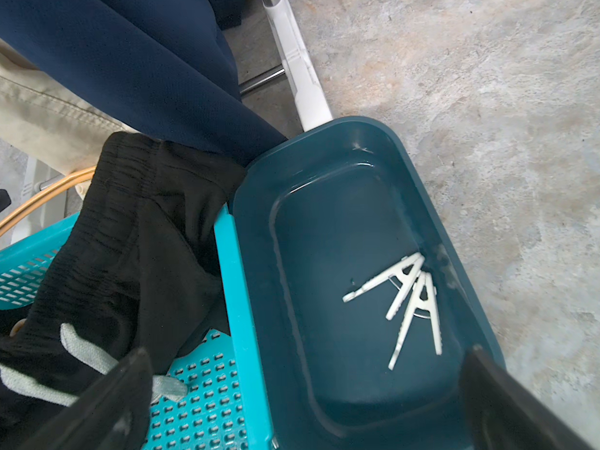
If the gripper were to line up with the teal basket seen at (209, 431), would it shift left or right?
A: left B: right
A: left
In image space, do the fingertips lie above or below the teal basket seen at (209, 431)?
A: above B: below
A: above
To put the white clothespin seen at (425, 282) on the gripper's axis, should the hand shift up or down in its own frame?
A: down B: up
A: down
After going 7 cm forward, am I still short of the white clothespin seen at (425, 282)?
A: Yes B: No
A: Yes
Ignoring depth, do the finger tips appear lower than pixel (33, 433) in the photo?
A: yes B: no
B: no
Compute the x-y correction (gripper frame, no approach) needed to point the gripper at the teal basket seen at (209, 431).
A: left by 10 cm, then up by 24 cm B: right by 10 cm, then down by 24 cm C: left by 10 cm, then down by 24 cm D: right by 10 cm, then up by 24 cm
C: left by 10 cm, then down by 24 cm
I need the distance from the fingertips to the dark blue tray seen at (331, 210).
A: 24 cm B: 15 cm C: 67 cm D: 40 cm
A: 24 cm
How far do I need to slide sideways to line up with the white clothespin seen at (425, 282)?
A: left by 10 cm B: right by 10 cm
B: right by 10 cm
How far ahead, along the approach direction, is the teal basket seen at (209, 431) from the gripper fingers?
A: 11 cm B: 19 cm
A: 11 cm
